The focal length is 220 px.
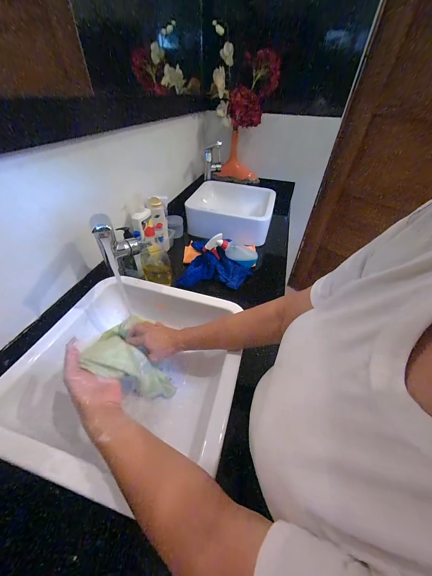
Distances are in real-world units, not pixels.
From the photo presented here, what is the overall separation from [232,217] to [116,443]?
829 mm

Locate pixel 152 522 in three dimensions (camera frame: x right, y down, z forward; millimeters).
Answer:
(-68, 249, 231)

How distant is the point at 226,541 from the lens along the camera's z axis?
8.75 inches

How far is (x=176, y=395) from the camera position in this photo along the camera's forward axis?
46.9 centimetres

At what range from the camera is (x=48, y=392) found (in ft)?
1.43

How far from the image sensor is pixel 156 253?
2.201 ft

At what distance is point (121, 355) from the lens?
401 mm

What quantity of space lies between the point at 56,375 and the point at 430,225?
63.0cm

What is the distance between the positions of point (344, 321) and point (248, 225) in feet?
2.53

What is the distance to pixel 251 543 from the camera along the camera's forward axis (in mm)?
221

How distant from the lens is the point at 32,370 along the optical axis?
1.354ft

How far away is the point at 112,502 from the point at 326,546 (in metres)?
0.26

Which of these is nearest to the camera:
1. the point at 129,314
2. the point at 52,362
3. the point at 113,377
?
the point at 113,377

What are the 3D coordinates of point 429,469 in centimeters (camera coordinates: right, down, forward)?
(11.8, 10.0, 12.0)

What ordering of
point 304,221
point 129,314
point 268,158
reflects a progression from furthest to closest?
point 304,221, point 268,158, point 129,314

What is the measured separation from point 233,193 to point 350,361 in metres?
1.11

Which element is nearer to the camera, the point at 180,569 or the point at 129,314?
the point at 180,569

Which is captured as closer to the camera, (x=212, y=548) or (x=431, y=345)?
(x=431, y=345)

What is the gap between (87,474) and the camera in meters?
0.29

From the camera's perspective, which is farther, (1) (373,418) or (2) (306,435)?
(2) (306,435)

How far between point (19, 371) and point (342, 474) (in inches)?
20.07

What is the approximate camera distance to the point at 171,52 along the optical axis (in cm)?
107.9

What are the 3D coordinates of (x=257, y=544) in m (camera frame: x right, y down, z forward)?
(0.042, 0.260, 0.220)
